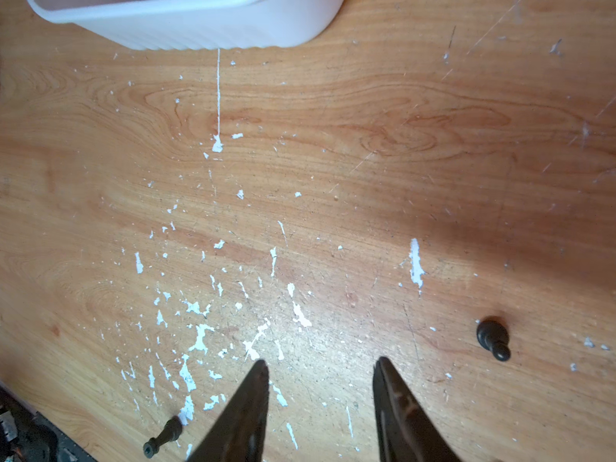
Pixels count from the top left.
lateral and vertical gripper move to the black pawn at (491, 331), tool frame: 0.092 meters right, 0.025 meters down
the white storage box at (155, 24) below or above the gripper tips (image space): Above
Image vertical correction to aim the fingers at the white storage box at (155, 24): Up
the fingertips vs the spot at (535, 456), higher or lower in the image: Higher
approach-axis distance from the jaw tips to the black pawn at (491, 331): 0.042 meters
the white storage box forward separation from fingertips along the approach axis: 0.137 meters
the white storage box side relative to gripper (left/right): Left
